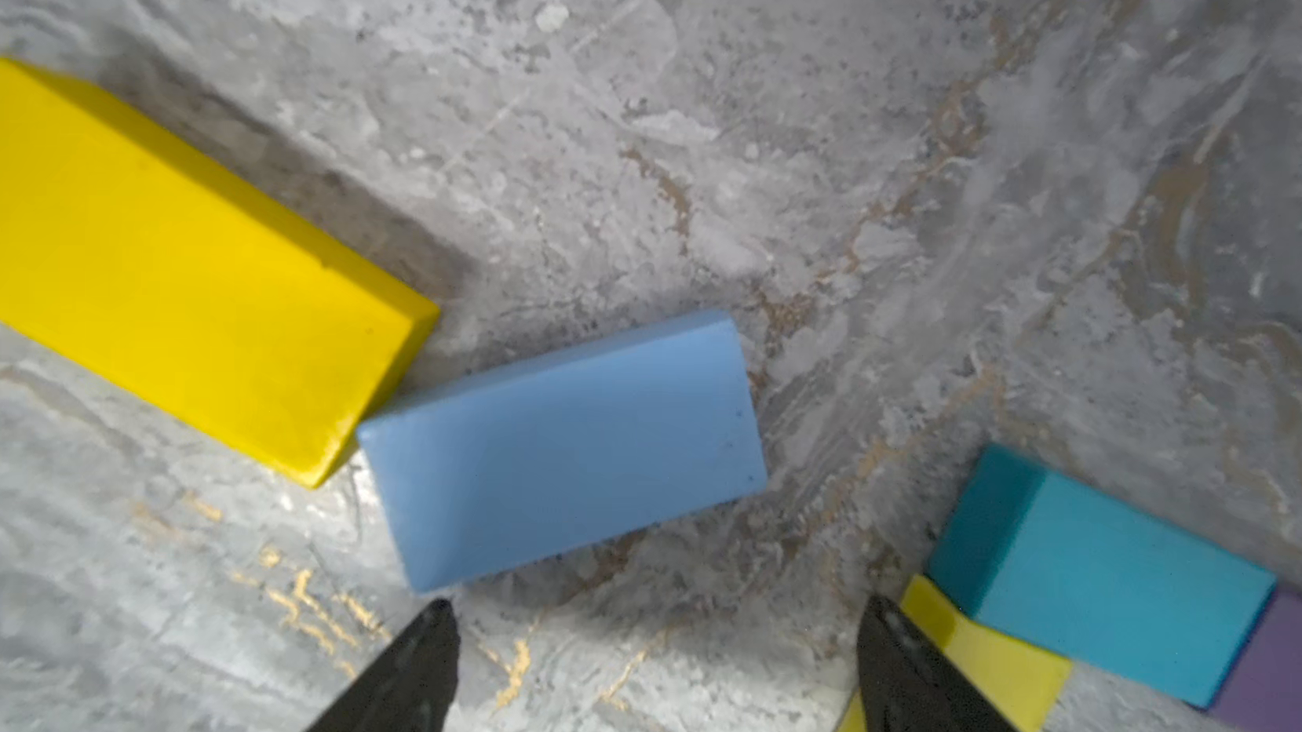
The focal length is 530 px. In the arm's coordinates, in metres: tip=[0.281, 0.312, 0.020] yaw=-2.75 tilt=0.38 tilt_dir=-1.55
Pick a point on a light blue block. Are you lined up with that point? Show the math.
Light blue block: at (596, 440)
Spot straight below the gripper: (663, 599)
Error right in the image ≈ -0.013 m
Error up in the image ≈ 0.036 m
Image right, in the arm's axes = (cos(yaw), sin(yaw)) = (cos(-2.75), sin(-2.75)) = (-0.924, -0.382)
Image up, in the arm's axes = (-sin(yaw), cos(yaw)) = (0.382, -0.924)
Move = error right * image right + error up * image up = -0.013 * (-0.924, -0.382) + 0.036 * (0.382, -0.924) = (0.026, -0.028) m
Goal = tip + move = (0.281, 0.312) + (0.026, -0.028) = (0.307, 0.284) m
Length of the move = sqrt(0.026^2 + (-0.028)^2) = 0.038 m
Lined up (within 0.02 m)? 0.038 >= 0.02, so no
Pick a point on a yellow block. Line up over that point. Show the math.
Yellow block: at (103, 237)
Spot straight below the gripper: (663, 599)
Error right in the image ≈ -0.077 m
Error up in the image ≈ 0.064 m
Image right, in the arm's axes = (cos(yaw), sin(yaw)) = (cos(-2.75), sin(-2.75)) = (-0.924, -0.382)
Image up, in the arm's axes = (-sin(yaw), cos(yaw)) = (0.382, -0.924)
Move = error right * image right + error up * image up = -0.077 * (-0.924, -0.382) + 0.064 * (0.382, -0.924) = (0.096, -0.030) m
Goal = tip + move = (0.281, 0.312) + (0.096, -0.030) = (0.377, 0.282) m
Length of the move = sqrt(0.096^2 + (-0.030)^2) = 0.101 m
Lined up to begin with (within 0.02 m)? 0.101 >= 0.02, so no
